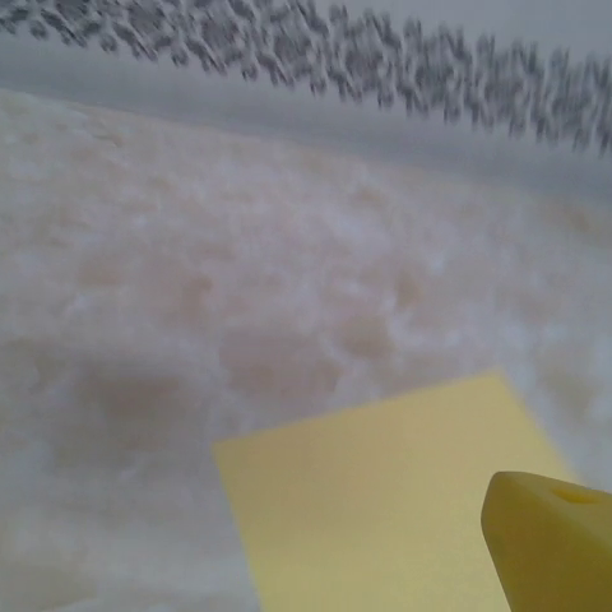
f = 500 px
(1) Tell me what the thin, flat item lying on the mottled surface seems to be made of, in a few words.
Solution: Paper
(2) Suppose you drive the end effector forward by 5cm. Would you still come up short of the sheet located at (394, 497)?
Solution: yep
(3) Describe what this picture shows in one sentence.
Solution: A plain yellow square of paper lies on a mottled cream and white surface, with a grey patterned strip along the top and a yellow gripper finger at the lower right.
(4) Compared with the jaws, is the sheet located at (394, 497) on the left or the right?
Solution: right
